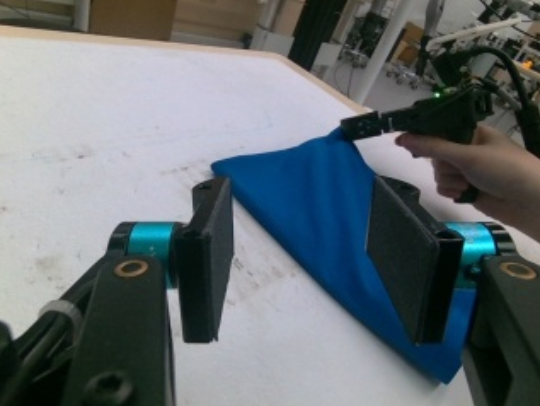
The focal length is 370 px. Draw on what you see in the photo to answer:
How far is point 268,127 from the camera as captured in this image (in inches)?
16.41

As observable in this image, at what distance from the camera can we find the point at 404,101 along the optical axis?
352.4 centimetres

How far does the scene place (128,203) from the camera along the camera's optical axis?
0.245m

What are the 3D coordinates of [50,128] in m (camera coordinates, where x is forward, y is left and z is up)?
(0.276, 0.165, 0.056)

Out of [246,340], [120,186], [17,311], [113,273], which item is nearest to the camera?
[113,273]

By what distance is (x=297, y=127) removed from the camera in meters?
0.446

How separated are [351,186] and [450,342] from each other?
170 millimetres

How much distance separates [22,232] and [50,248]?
0.057 feet

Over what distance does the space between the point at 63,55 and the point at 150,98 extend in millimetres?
102

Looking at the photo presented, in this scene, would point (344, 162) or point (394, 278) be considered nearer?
point (394, 278)

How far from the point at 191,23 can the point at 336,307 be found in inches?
112.29

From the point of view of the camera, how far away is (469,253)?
0.260 ft

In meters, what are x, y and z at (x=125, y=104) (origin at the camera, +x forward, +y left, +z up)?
(0.342, 0.134, 0.091)

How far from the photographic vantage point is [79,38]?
1.386ft

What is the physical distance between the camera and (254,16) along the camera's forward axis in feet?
9.926

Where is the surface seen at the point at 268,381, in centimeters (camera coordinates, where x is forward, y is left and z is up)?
(18.4, 0.1, -8.9)

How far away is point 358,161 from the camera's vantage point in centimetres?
39.1

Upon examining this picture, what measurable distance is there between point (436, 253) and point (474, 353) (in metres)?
0.022

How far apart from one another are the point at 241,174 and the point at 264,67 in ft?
1.122

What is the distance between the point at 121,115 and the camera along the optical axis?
1.069ft

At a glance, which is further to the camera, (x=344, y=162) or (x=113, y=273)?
(x=344, y=162)

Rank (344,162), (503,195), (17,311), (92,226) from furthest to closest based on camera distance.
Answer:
(344,162) → (503,195) → (92,226) → (17,311)

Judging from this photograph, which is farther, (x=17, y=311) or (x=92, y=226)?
(x=92, y=226)
